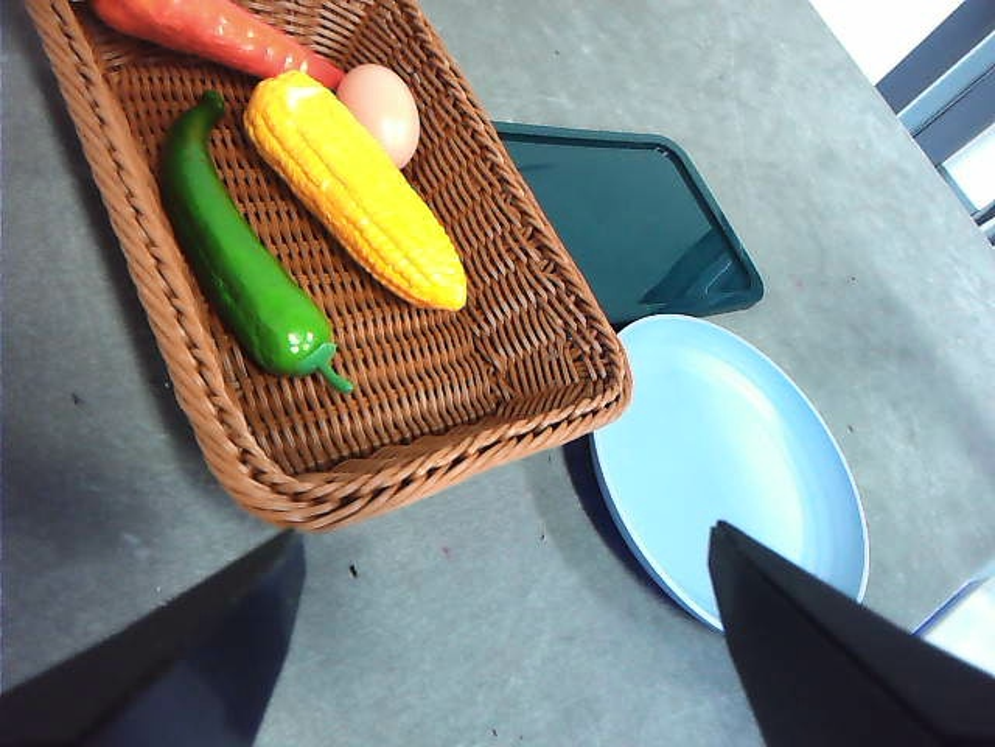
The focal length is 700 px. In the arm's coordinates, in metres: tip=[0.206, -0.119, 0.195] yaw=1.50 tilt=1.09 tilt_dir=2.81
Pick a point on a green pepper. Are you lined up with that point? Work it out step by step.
Green pepper: at (241, 265)
Spot straight below the gripper: (288, 744)
Offset right in the image ≈ -0.061 m
Offset up in the image ≈ 0.159 m
Image right, in the arm's axes = (cos(yaw), sin(yaw)) = (cos(1.50), sin(1.50)) = (0.071, 0.997)
Image up, in the arm's axes = (-sin(yaw), cos(yaw)) = (-0.997, 0.071)
Move = offset right × image right + offset up × image up = -0.061 × (0.071, 0.997) + 0.159 × (-0.997, 0.071) = (-0.163, -0.050) m
Goal = tip + move = (0.206, -0.119) + (-0.163, -0.050) = (0.043, -0.169) m
Length of the move = √((-0.163)² + (-0.050)²) = 0.170 m
Lined up (within 0.02 m)? 0.170 ≥ 0.02, so no
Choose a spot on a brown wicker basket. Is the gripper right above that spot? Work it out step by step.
Brown wicker basket: at (513, 396)
Spot straight below the gripper: (288, 744)
Offset right in the image ≈ 0.079 m
Offset up in the image ≈ 0.162 m
Image right, in the arm's axes = (cos(yaw), sin(yaw)) = (cos(1.50), sin(1.50)) = (0.071, 0.997)
Image up, in the arm's axes = (-sin(yaw), cos(yaw)) = (-0.997, 0.071)
Move = offset right × image right + offset up × image up = 0.079 × (0.071, 0.997) + 0.162 × (-0.997, 0.071) = (-0.156, 0.090) m
Goal = tip + move = (0.206, -0.119) + (-0.156, 0.090) = (0.050, -0.029) m
Length of the move = √((-0.156)² + 0.090²) = 0.180 m
Lined up (within 0.02 m)? 0.180 ≥ 0.02, so no
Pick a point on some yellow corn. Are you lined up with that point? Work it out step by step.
Yellow corn: at (356, 185)
Spot straight below the gripper: (288, 744)
Offset right in the image ≈ -0.026 m (as if seen from straight overhead; perspective puts the point's pixel right of the landing spot)
Offset up in the image ≈ 0.213 m
Image right, in the arm's axes = (cos(yaw), sin(yaw)) = (cos(1.50), sin(1.50)) = (0.071, 0.997)
Image up, in the arm's axes = (-sin(yaw), cos(yaw)) = (-0.997, 0.071)
Move = offset right × image right + offset up × image up = -0.026 × (0.071, 0.997) + 0.213 × (-0.997, 0.071) = (-0.214, -0.011) m
Goal = tip + move = (0.206, -0.119) + (-0.214, -0.011) = (-0.008, -0.130) m
Length of the move = √((-0.214)² + (-0.011)²) = 0.214 m
Lined up (within 0.02 m)? 0.214 ≥ 0.02, so no
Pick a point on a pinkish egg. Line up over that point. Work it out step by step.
Pinkish egg: at (383, 109)
Spot straight below the gripper: (288, 744)
Offset right in the image ≈ -0.021 m (as if seen from straight overhead; perspective puts the point's pixel right of the landing spot)
Offset up in the image ≈ 0.279 m
Image right, in the arm's axes = (cos(yaw), sin(yaw)) = (cos(1.50), sin(1.50)) = (0.071, 0.997)
Image up, in the arm's axes = (-sin(yaw), cos(yaw)) = (-0.997, 0.071)
Move = offset right × image right + offset up × image up = -0.021 × (0.071, 0.997) + 0.279 × (-0.997, 0.071) = (-0.280, -0.001) m
Goal = tip + move = (0.206, -0.119) + (-0.280, -0.001) = (-0.074, -0.120) m
Length of the move = √((-0.280)² + (-0.001)²) = 0.280 m
Lined up before the move (within 0.02 m)? 0.280 ≥ 0.02, so no
